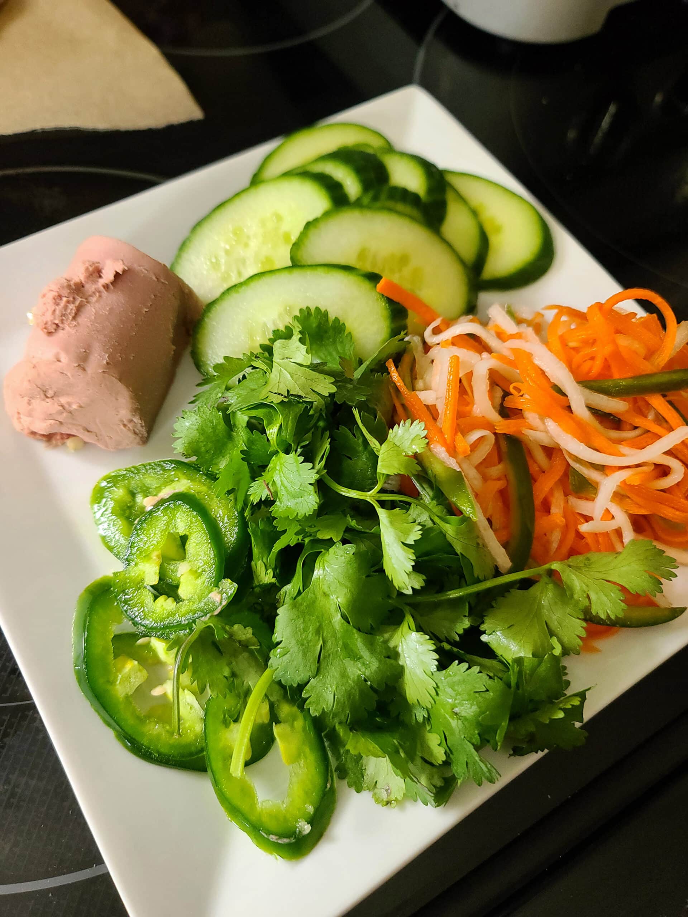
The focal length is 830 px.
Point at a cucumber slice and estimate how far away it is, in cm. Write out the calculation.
Location: (283, 302)
Edge pixels: (197, 323), (403, 309)
Size in the image = √((403 - 197)² + (323 - 309)²) = 206 px
Physical size ≈ 5.9 cm
Depth = focal length · physical size / size in the image = 830 · 5.9 / 206 = 23.8 cm
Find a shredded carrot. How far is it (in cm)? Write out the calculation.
Location: (417, 408)
Edge pixels: (386, 362), (445, 449)
Size in the image = √((445 - 386)² + (449 - 362)²) = 105 px
Physical size ≈ 2.8 cm
Depth = focal length · physical size / size in the image = 830 · 2.8 / 105 = 22.1 cm
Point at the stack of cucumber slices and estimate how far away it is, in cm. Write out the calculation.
Location: (350, 231)
Edge pixels: (174, 267), (538, 215)
Size in the image = √((538 - 174)² + (267 - 215)²) = 368 px
Physical size ≈ 11.4 cm
Depth = focal length · physical size / size in the image = 830 · 11.4 / 368 = 25.7 cm
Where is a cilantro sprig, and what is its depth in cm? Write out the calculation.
Location: (381, 580)
Edge pixels: (215, 368), (520, 753)
Size in the image = √((520 - 215)² + (753 - 368)²) = 491 px
Physical size ≈ 11.8 cm
Depth = focal length · physical size / size in the image = 830 · 11.8 / 491 = 19.9 cm
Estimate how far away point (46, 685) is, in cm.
20.7
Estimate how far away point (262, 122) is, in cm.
34.5
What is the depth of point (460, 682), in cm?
18.8
